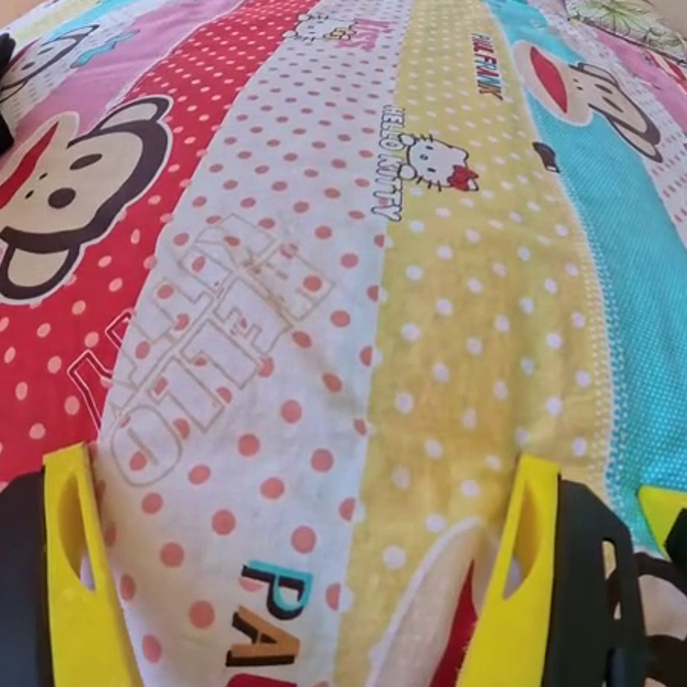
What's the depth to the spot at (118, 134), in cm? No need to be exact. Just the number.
27

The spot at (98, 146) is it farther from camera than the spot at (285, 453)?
yes

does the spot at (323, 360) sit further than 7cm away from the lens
yes

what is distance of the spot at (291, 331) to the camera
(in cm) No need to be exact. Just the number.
17

